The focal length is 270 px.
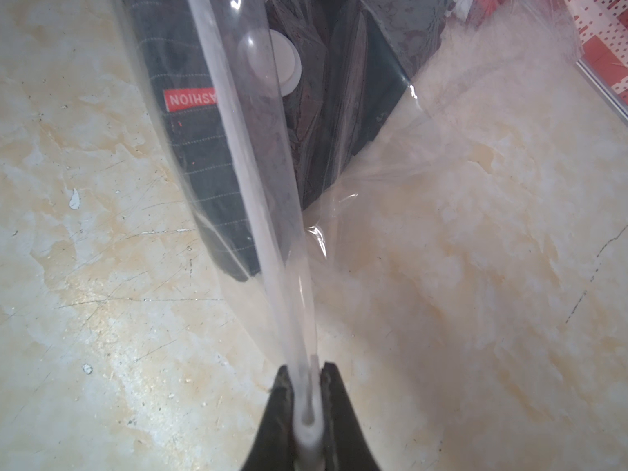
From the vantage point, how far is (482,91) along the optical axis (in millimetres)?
328

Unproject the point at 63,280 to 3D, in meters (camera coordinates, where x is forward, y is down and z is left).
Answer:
(0.212, 0.033, 0.201)

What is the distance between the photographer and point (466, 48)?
0.339 m

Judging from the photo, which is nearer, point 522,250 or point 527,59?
point 522,250

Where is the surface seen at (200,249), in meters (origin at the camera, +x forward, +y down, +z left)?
(0.233, 0.011, 0.098)

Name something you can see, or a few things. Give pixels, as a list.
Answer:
- valve (287, 62)

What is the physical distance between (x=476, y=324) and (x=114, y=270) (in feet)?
1.059

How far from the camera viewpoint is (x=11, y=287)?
0.670 feet

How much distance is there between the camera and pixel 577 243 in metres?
0.304

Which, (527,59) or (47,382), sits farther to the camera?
(527,59)

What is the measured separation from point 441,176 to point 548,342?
0.179 m

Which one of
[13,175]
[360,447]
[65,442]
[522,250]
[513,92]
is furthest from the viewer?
[513,92]

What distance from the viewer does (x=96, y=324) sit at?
0.209 meters

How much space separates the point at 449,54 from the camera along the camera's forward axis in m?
0.332

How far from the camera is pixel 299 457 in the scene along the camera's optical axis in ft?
0.226

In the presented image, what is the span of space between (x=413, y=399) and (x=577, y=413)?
0.524ft

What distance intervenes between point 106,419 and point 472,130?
0.422m

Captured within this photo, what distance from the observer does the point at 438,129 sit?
11.99 inches
